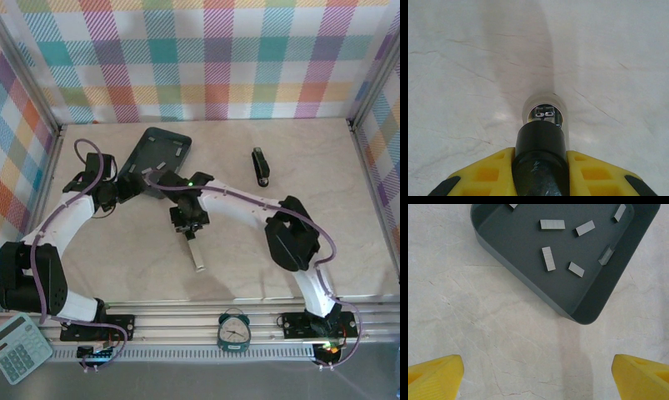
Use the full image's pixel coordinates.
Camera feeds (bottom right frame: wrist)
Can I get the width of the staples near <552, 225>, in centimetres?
Around 1.4 centimetres across.

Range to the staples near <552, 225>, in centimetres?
About 21.3 centimetres.

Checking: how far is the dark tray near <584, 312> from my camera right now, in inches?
The camera is 8.8 inches from the dark tray near <584, 312>.

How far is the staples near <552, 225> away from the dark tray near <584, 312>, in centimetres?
The distance is about 12.6 centimetres.

